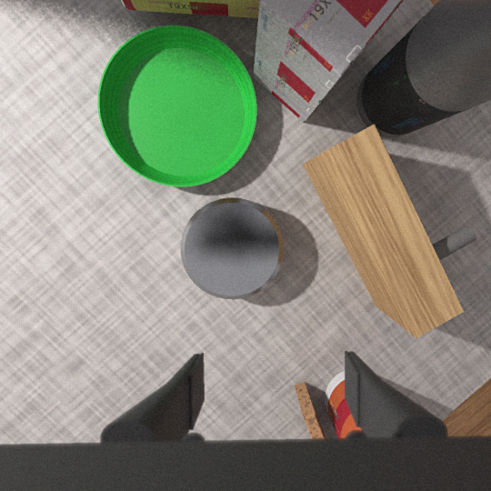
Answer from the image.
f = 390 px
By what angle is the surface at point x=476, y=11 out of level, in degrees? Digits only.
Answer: 61
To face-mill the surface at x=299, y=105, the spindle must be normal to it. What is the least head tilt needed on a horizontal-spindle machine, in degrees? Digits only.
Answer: 0
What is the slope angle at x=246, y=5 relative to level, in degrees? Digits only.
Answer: 75
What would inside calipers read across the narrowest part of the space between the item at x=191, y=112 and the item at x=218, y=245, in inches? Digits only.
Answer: 0.6
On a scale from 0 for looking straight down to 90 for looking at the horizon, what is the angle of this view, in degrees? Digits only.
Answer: 7
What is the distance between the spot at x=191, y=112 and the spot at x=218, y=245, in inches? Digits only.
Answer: 4.6
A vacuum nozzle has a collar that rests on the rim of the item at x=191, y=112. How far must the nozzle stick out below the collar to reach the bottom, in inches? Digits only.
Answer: 0.8
